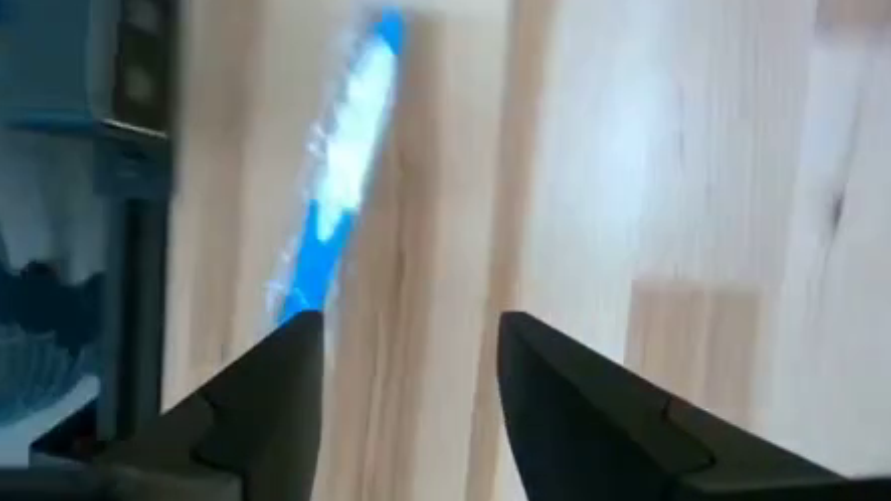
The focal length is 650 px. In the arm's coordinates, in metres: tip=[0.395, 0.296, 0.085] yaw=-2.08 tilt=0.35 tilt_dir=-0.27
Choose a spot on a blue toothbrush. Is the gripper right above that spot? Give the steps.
Blue toothbrush: at (334, 163)
Spot straight below the gripper: (412, 282)
Offset right in the image ≈ -0.023 m
Offset up in the image ≈ 0.035 m
Image right, in the arm's axes = (cos(yaw), sin(yaw)) = (cos(-2.08), sin(-2.08)) = (-0.487, -0.873)
Image up, in the arm's axes = (-sin(yaw), cos(yaw)) = (0.873, -0.487)
Move = offset right · image right + offset up · image up = -0.023 · (-0.487, -0.873) + 0.035 · (0.873, -0.487) = (0.042, 0.003) m
New position = tip + move = (0.395, 0.296) + (0.042, 0.003) = (0.437, 0.299) m
Length of the move = √(0.042² + 0.003²) = 0.042 m
Lined up (within 0.02 m)? 0.042 ≥ 0.02, so no
